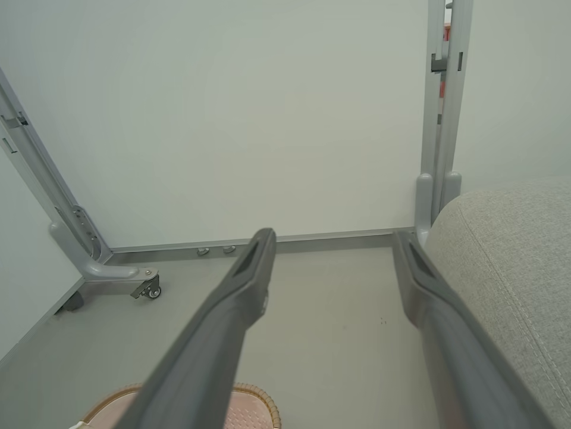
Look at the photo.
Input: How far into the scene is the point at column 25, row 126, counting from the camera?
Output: Close to 28.4 in.
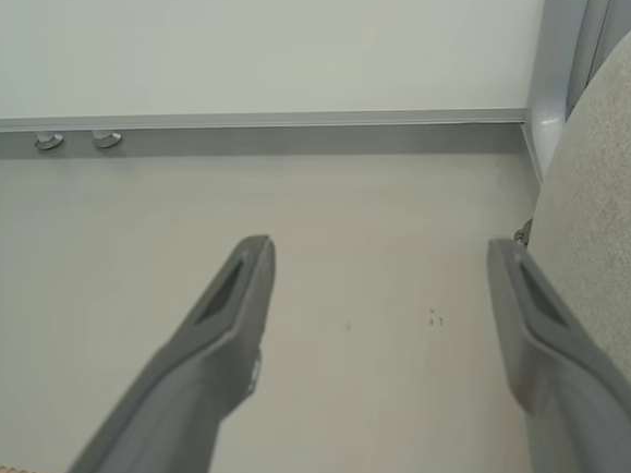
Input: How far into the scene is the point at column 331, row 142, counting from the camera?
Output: Close to 26.9 in.
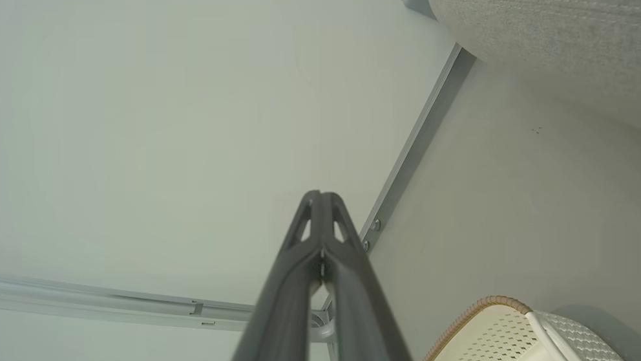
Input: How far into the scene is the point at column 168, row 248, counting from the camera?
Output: Close to 33.4 in.
